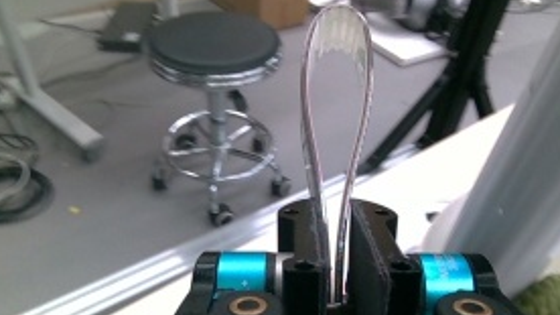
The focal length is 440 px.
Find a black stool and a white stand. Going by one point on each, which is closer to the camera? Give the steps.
Black stool: pixel (214, 49), depth ≈ 99.0 cm
White stand: pixel (41, 100), depth ≈ 145.9 cm
Depths: 99.0 < 145.9
Closer: black stool
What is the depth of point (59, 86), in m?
1.638
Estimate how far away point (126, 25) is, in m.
1.939
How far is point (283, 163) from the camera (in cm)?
144.7
